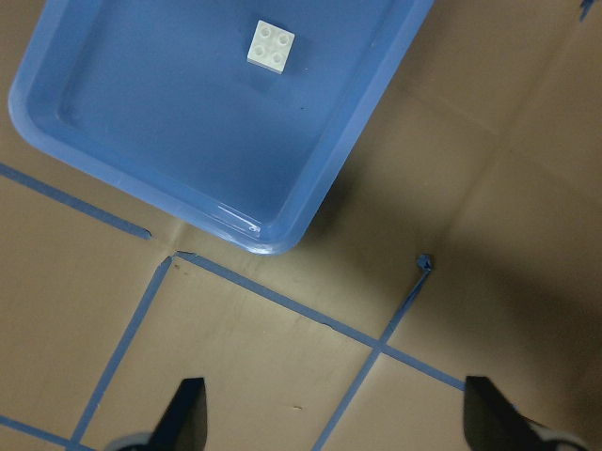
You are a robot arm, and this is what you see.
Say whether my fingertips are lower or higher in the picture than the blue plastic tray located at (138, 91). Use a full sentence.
The fingertips are lower in the picture.
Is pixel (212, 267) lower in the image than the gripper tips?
No.
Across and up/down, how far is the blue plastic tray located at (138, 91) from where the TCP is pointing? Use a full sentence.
The alignment correction needed for the blue plastic tray in the gripper's own frame is 6.3 inches left and 6.0 inches up.
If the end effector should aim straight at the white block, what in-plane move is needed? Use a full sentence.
Depth aside, aligning with the white block needs a move of 1.6 inches left and 7.5 inches up.
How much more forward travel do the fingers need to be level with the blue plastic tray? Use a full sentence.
Only counting the approach direction, the blue plastic tray is forward of the fingertip plane by 9.6 inches.
